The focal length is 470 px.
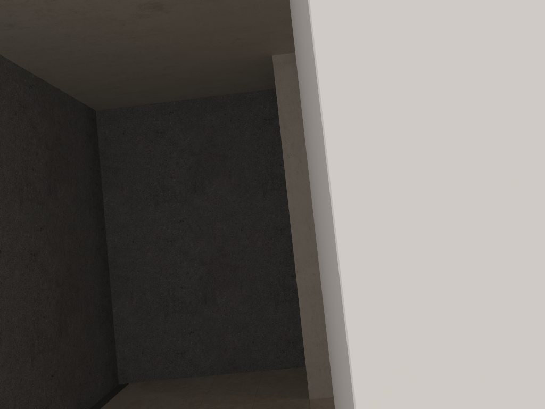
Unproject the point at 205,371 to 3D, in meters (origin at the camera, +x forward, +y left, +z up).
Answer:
(4.19, 0.59, -1.48)

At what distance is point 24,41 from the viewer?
284 centimetres

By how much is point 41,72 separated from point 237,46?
4.62 feet

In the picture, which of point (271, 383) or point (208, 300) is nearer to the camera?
point (271, 383)

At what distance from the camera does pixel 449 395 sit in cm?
42

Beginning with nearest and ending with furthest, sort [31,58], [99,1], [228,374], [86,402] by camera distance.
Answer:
[99,1]
[31,58]
[86,402]
[228,374]

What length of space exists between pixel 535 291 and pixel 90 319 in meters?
3.89

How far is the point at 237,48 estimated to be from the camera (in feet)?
10.8

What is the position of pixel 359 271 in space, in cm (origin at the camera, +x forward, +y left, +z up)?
(43, -8, -6)

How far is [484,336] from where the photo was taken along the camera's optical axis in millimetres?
423

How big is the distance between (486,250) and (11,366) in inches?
120

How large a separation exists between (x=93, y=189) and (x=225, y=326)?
1681mm

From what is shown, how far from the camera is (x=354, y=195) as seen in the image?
1.43 feet

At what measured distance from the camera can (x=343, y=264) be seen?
43 centimetres

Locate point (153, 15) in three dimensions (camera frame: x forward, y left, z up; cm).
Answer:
(270, 68, 108)

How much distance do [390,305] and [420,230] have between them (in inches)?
2.9

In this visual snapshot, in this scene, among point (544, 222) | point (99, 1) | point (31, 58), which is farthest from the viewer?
point (31, 58)

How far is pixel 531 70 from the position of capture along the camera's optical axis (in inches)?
17.0

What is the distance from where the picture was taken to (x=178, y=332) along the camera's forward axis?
13.9 ft

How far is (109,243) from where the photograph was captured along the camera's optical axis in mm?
4304

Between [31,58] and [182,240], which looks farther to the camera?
[182,240]

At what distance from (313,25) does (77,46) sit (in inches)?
116

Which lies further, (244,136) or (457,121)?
(244,136)
